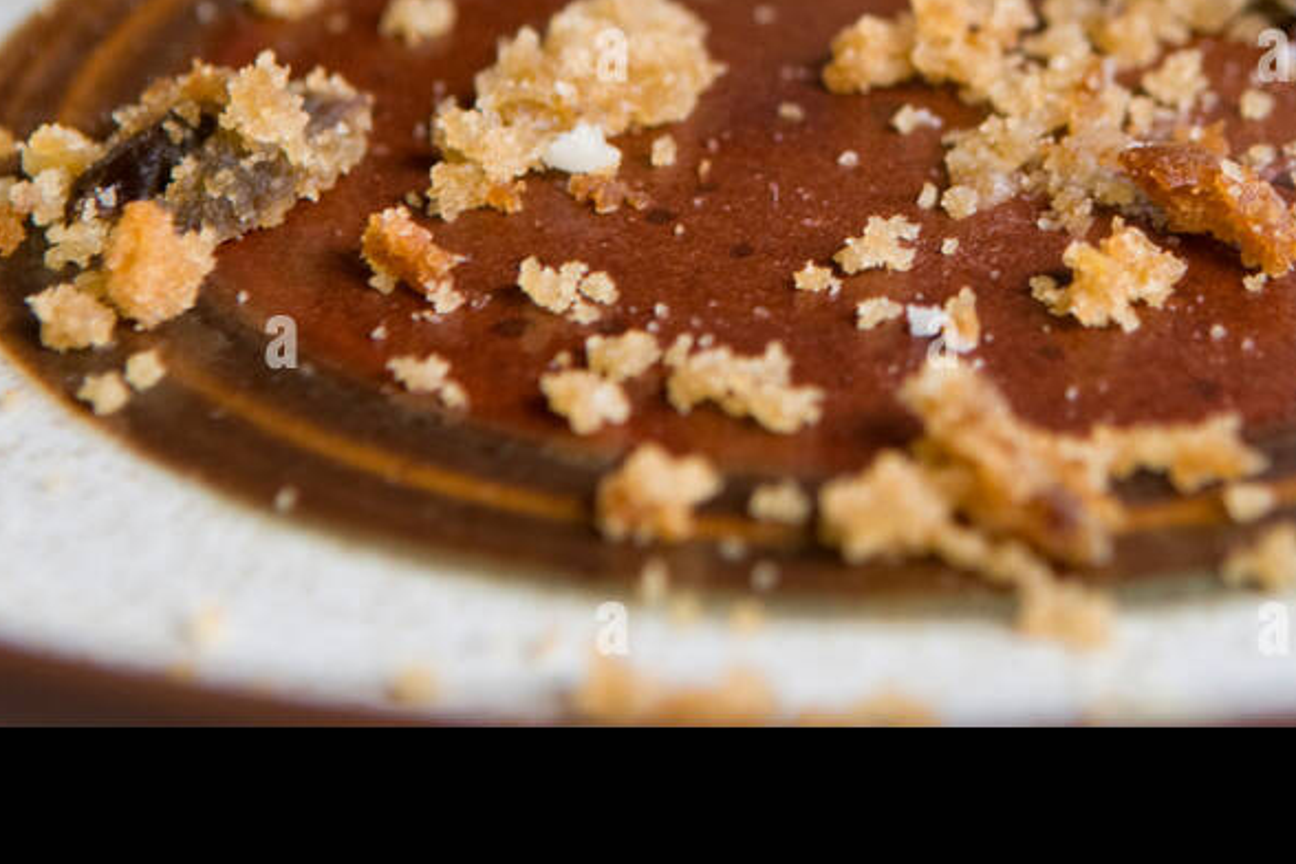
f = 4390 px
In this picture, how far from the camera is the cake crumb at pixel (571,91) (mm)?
Approximately 186 mm
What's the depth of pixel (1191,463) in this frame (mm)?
Approximately 168 mm
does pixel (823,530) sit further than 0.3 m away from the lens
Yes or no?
No
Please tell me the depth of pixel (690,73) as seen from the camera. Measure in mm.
Approximately 190 mm
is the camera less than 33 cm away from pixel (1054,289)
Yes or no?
Yes
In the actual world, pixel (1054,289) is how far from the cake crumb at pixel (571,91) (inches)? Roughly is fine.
Approximately 1 in
